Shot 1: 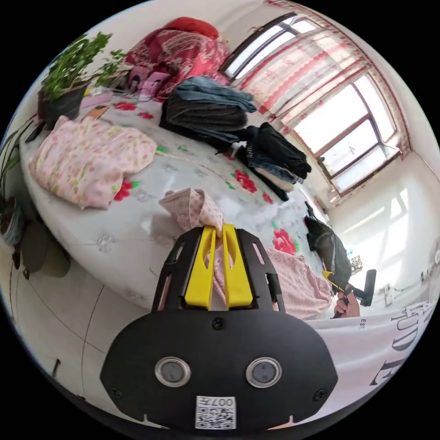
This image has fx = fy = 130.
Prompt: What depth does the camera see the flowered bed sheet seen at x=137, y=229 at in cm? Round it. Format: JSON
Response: {"result_cm": 27}

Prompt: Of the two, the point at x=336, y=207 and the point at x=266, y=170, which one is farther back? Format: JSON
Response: {"result": "point at x=336, y=207"}

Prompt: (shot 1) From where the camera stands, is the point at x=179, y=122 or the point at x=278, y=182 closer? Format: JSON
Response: {"result": "point at x=179, y=122"}

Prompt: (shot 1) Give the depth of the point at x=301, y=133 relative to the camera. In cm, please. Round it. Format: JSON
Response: {"result_cm": 167}

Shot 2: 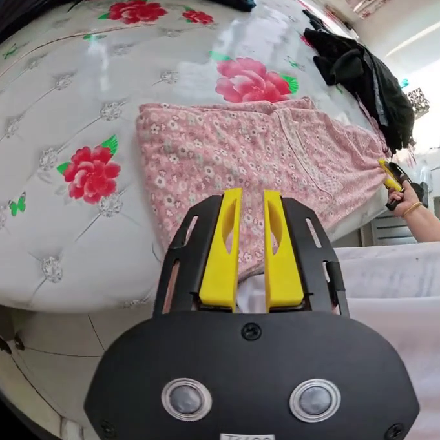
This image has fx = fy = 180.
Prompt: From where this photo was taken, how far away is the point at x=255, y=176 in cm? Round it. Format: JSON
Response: {"result_cm": 30}

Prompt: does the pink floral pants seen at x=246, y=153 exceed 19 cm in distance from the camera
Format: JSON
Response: {"result": true}

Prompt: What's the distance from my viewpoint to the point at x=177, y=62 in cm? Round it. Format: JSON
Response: {"result_cm": 28}

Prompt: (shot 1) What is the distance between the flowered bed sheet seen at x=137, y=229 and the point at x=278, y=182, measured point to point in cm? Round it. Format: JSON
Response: {"result_cm": 85}

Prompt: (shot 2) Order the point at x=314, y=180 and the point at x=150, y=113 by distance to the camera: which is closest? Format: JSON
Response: {"result": "point at x=150, y=113"}

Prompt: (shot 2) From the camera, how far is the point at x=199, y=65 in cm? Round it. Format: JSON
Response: {"result_cm": 30}

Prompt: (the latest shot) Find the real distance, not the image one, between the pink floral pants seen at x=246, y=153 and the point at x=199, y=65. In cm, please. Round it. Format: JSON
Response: {"result_cm": 22}

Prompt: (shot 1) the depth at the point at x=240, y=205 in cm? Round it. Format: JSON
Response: {"result_cm": 55}

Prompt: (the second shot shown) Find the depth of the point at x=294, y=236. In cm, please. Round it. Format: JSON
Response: {"result_cm": 8}

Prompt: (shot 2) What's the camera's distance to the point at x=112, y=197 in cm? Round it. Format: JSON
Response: {"result_cm": 23}

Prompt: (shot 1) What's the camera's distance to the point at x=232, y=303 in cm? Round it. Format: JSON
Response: {"result_cm": 6}

